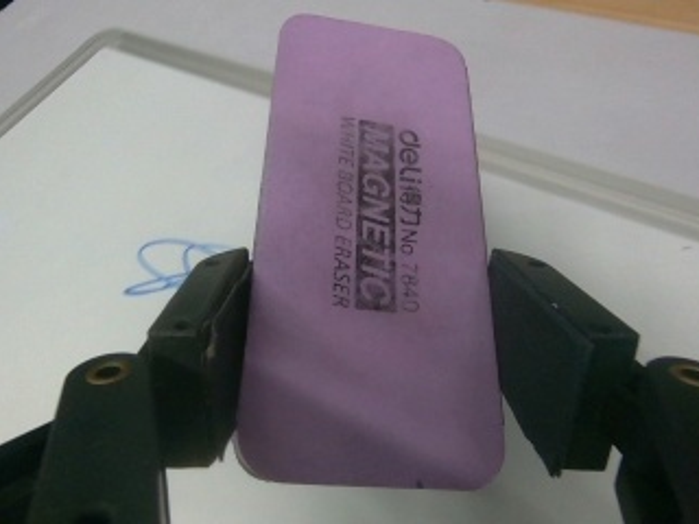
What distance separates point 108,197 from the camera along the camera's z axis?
0.243 meters

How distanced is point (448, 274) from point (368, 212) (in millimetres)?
20

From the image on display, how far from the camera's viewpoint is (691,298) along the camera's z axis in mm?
167

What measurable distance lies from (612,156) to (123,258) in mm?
227

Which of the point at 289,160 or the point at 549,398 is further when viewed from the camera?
the point at 289,160

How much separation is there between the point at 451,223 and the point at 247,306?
0.045 meters

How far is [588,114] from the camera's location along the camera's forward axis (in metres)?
0.228

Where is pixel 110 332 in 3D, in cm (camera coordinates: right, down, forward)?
(-10.4, 3.1, 20.0)

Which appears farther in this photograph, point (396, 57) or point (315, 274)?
point (396, 57)

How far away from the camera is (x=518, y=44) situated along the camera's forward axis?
26.2 centimetres

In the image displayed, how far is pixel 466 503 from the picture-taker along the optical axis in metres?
0.148

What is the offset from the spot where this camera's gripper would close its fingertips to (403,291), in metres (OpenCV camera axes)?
(0.009, -0.001, -0.019)

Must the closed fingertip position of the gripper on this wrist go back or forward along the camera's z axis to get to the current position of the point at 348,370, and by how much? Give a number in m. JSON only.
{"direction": "back", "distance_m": 0.026}

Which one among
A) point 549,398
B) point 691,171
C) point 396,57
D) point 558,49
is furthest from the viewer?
point 558,49

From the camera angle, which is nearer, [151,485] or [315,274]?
[151,485]

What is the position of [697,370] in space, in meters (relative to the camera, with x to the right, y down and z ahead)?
(0.048, 0.015, 0.068)

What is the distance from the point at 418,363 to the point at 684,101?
0.214 m

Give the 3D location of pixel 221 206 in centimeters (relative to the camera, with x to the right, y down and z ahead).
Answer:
(-6.2, -2.7, 22.5)

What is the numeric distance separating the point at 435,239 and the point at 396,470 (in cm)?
4.5

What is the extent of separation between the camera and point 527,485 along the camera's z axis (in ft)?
0.483

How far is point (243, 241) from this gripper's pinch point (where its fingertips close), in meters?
0.113

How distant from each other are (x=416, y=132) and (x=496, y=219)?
0.095m

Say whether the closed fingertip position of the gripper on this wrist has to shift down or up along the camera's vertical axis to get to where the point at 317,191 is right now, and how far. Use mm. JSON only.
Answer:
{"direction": "up", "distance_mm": 21}

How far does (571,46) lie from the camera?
25.5 cm

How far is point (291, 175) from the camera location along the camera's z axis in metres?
0.099

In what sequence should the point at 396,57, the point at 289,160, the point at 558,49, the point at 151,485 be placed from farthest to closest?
the point at 558,49 → the point at 396,57 → the point at 289,160 → the point at 151,485

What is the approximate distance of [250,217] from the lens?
21.9 cm
